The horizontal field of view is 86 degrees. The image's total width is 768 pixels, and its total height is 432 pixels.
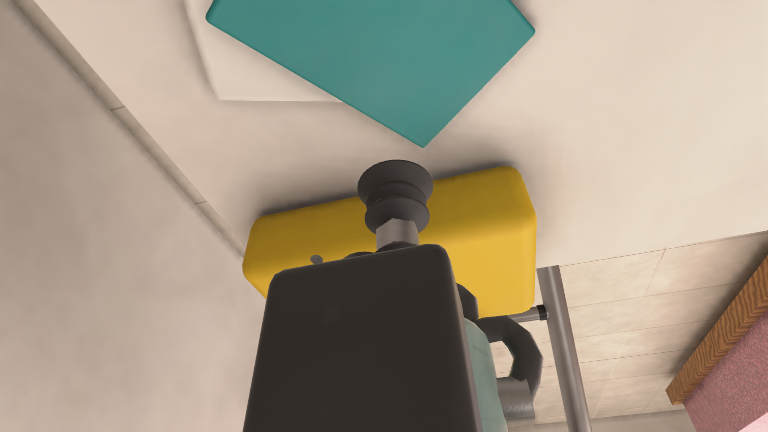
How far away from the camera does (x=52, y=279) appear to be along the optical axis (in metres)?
0.891

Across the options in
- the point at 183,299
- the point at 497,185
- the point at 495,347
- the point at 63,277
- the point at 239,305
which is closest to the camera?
the point at 497,185

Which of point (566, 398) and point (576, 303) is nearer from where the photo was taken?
point (566, 398)

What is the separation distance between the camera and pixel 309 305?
0.065 metres

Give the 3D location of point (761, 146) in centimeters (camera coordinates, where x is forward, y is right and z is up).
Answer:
(29.1, 26.8, 4.9)

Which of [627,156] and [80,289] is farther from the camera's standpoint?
[80,289]

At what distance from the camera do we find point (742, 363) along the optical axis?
79.58 inches

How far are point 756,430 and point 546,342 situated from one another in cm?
111.1

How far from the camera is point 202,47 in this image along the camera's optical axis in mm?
212

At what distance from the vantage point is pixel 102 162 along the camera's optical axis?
42.58 inches

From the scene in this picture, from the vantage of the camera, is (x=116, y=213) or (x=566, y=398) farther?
(x=116, y=213)

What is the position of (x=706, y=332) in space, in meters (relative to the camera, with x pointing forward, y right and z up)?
(2.361, 1.856, -0.671)

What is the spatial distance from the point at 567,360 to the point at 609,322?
1533 mm

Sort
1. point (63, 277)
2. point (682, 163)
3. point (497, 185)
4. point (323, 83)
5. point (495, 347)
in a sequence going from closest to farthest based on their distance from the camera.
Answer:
point (323, 83)
point (497, 185)
point (682, 163)
point (63, 277)
point (495, 347)

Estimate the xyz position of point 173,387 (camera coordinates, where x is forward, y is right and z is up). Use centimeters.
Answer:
(117.2, -60.1, -49.0)

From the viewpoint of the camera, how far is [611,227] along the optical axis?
355 mm

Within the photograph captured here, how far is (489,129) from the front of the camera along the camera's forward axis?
27.3 centimetres

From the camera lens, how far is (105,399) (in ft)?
3.146

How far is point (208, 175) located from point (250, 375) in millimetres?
1471

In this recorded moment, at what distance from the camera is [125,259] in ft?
3.588

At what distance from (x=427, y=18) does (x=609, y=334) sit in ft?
8.548

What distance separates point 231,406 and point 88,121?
997mm

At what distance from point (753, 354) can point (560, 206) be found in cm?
234.6
